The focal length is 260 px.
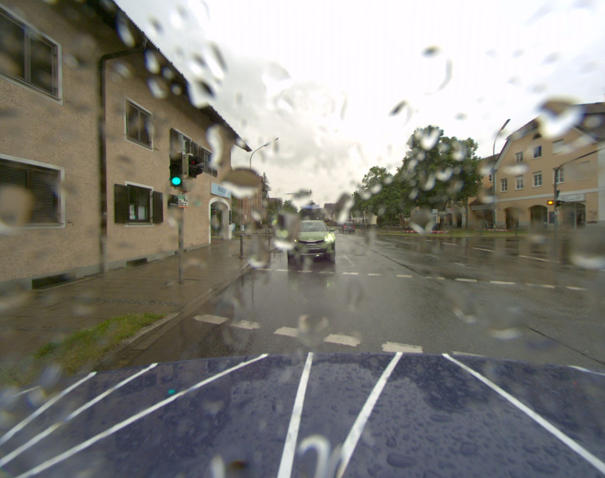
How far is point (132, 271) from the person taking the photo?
27.9ft

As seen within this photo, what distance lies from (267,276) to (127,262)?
14.6ft

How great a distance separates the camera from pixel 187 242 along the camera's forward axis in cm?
1207

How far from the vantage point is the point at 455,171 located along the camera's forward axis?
29676 millimetres

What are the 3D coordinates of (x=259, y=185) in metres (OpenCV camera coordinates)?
(-10.64, -13.81, 66.24)

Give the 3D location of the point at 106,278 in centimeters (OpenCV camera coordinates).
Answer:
(-535, 106, 748)

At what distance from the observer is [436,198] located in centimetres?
3187

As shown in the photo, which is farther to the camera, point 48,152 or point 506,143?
point 506,143

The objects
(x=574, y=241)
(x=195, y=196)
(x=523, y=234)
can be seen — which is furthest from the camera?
(x=574, y=241)

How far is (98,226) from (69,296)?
6.87 feet

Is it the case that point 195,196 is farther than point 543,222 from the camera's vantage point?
No

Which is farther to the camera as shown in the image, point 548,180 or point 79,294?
point 548,180

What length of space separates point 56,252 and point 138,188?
10.8ft

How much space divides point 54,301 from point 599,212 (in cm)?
3512

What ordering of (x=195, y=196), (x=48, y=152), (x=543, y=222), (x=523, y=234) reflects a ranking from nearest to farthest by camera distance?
(x=48, y=152)
(x=195, y=196)
(x=523, y=234)
(x=543, y=222)

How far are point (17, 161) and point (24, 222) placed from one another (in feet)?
4.01

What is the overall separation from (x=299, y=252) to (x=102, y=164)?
6263 mm

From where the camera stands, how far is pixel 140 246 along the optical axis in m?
9.05

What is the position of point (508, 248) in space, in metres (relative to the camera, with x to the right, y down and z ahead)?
(25.69, 1.12, 31.70)

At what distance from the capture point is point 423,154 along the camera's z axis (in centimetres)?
3177

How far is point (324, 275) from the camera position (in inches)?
309

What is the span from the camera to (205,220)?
545 inches

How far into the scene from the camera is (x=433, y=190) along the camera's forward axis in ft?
94.4
